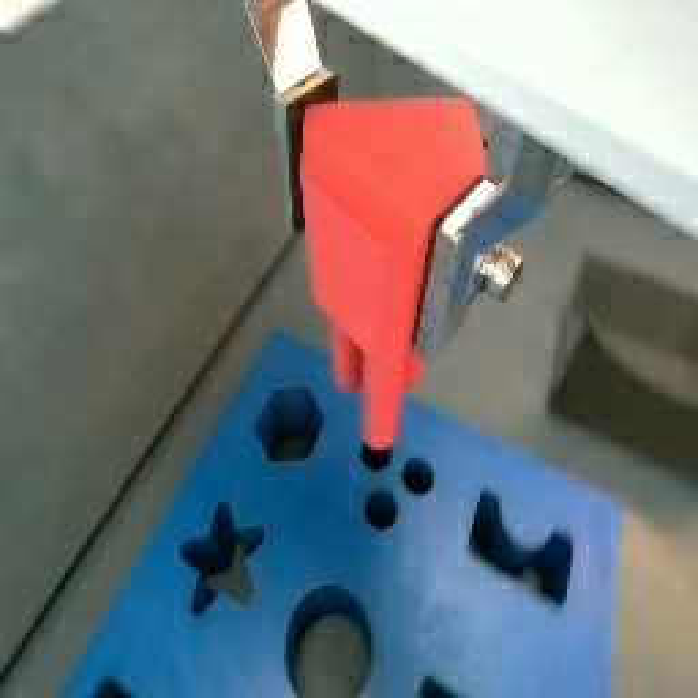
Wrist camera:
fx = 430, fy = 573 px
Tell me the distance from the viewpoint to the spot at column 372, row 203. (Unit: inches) 4.6 in
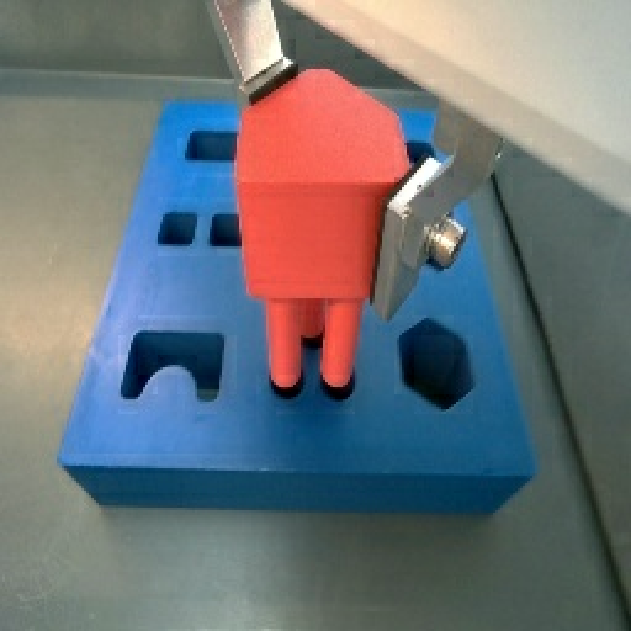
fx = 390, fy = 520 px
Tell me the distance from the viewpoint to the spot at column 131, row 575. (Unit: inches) 7.9 in
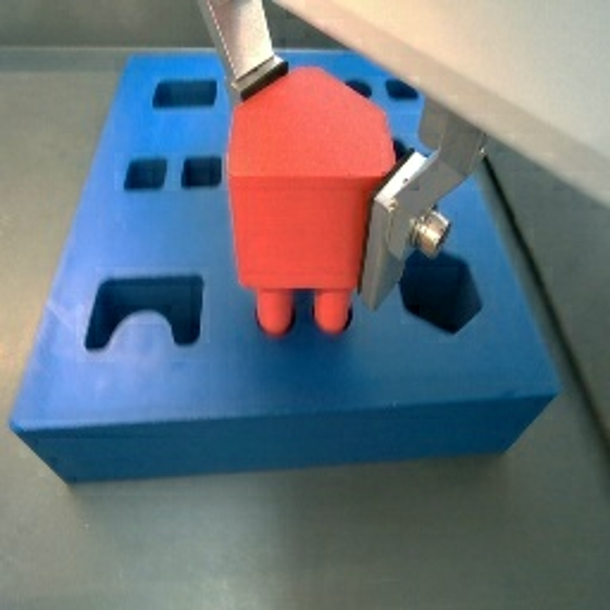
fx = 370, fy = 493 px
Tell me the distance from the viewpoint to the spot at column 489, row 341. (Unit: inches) 6.7 in
